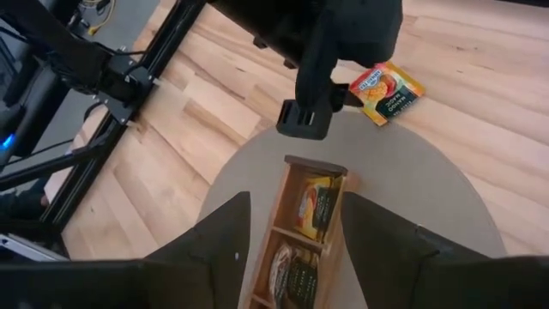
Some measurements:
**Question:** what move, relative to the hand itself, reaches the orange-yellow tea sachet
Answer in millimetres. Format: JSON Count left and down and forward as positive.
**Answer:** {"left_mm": -130, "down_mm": -13, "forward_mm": 248}

